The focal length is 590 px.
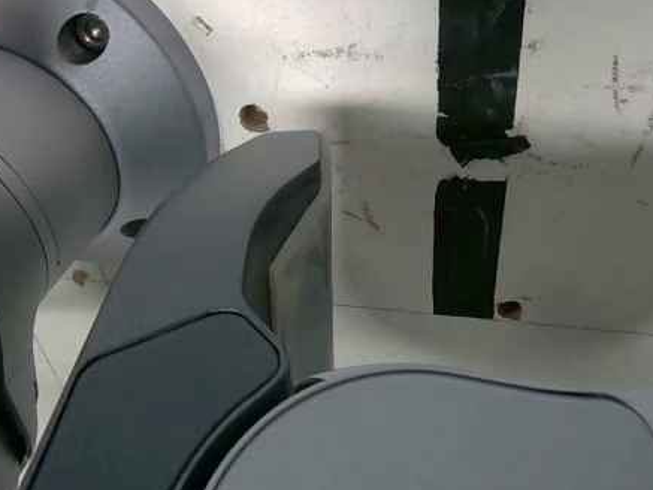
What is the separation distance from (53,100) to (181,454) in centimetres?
11.9

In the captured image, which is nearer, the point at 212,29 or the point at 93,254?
the point at 212,29

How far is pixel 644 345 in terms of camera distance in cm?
18.7

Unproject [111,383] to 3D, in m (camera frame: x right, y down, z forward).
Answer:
(-0.025, 0.016, 0.068)

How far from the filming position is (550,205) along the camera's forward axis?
161mm

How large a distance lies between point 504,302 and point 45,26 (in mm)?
154

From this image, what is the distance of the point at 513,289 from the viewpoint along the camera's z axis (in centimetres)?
18.3

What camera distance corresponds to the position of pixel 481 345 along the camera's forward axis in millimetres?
203

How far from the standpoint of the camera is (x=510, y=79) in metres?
0.141

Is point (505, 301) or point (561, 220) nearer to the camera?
point (561, 220)

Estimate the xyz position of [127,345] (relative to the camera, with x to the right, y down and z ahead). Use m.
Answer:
(-0.025, 0.012, 0.072)

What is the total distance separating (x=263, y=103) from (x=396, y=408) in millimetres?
115

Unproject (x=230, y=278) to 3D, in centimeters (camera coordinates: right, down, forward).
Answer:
(-1.3, 0.4, 7.9)

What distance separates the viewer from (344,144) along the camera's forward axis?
0.161m

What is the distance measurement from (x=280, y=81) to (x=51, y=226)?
69 mm

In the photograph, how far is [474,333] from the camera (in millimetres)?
199

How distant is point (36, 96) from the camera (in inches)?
5.68

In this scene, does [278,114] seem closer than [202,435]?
No

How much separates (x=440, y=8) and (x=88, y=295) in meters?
0.165

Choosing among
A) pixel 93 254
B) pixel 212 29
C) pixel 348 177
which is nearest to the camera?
pixel 212 29

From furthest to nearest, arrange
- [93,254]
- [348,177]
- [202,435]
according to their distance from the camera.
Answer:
[93,254]
[348,177]
[202,435]

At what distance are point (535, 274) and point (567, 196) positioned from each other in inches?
1.14

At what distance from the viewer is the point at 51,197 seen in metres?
0.142
